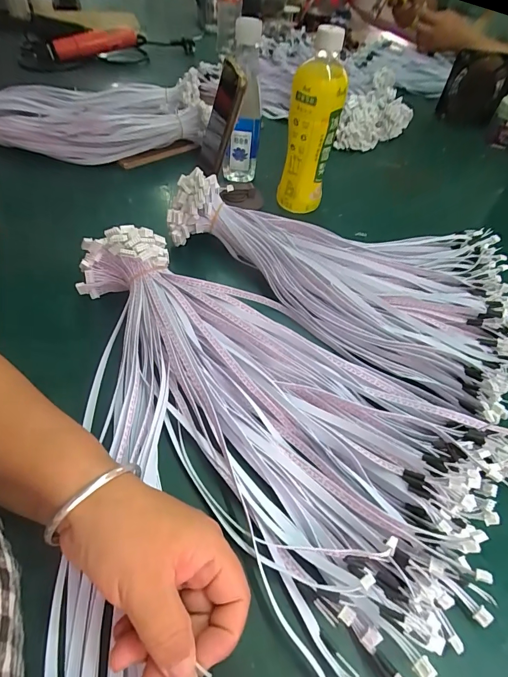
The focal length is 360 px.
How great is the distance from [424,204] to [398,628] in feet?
2.266

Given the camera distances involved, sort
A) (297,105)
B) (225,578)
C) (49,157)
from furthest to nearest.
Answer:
(49,157), (297,105), (225,578)

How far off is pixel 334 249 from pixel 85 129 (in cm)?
44.8

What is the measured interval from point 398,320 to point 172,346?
0.240m

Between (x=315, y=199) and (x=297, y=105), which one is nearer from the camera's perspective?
(x=297, y=105)

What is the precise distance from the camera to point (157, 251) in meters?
0.373

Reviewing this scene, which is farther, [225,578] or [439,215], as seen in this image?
[439,215]

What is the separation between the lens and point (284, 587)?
0.795ft

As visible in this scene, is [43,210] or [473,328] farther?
[43,210]

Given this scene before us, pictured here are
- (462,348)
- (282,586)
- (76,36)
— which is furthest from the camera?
(76,36)

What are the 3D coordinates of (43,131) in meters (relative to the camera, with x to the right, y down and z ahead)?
(-0.342, -0.337, 0.592)

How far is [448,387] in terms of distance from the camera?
0.340 metres

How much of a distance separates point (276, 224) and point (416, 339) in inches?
8.67

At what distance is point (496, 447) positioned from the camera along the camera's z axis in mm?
297

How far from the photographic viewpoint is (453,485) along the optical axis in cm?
25.2

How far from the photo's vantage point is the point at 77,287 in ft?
1.230

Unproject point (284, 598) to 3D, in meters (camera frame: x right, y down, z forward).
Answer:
(0.020, 0.172, 0.241)

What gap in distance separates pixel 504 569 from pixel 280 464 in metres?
0.176

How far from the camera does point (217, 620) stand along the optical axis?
7.76 inches

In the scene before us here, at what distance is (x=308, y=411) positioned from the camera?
12.06 inches

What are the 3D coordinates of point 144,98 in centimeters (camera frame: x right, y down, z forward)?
(-20.5, -45.1, 68.4)

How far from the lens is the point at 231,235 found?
0.437 meters

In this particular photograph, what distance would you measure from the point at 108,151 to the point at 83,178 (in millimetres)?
63
